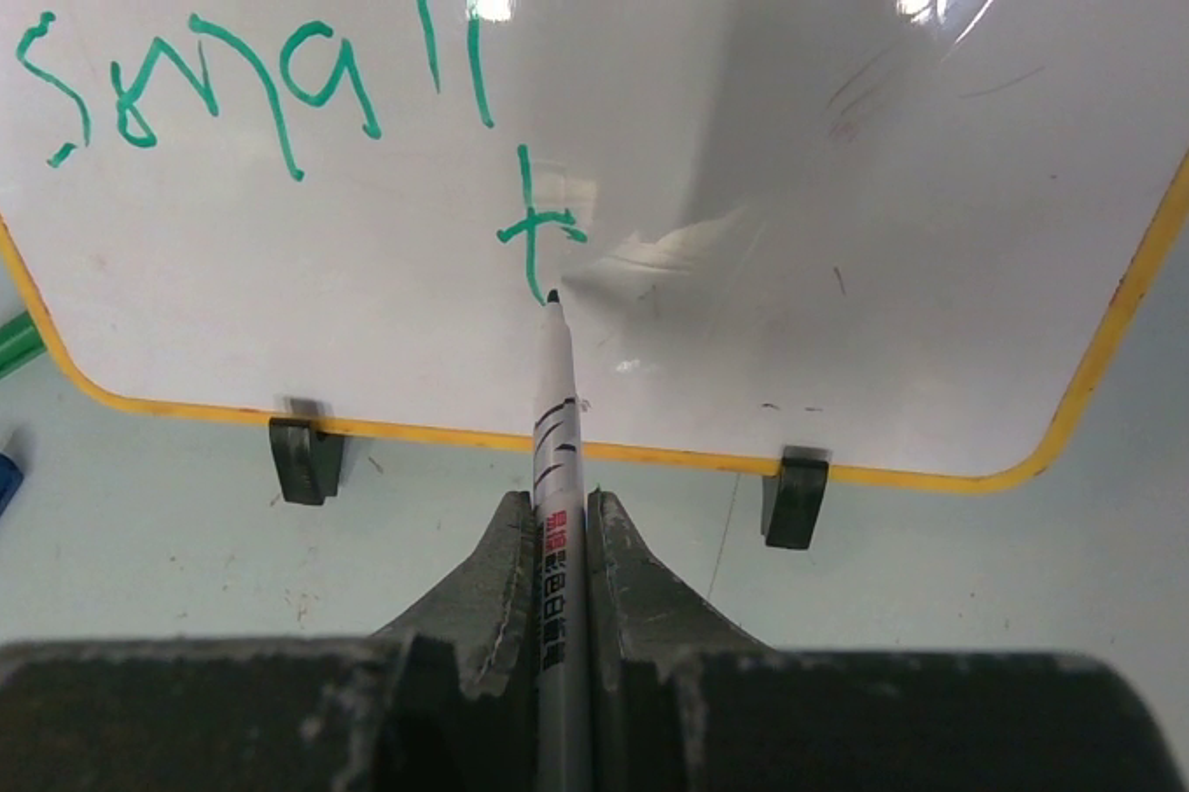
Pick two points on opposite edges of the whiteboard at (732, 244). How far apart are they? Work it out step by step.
Physical size ≈ 29.9 cm
Endpoints: (0, 244), (1167, 244)
Size in pixels = 1167 - 0 = 1167 px
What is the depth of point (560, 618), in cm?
8.9
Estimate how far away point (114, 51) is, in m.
0.175
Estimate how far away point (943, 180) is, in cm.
16.4
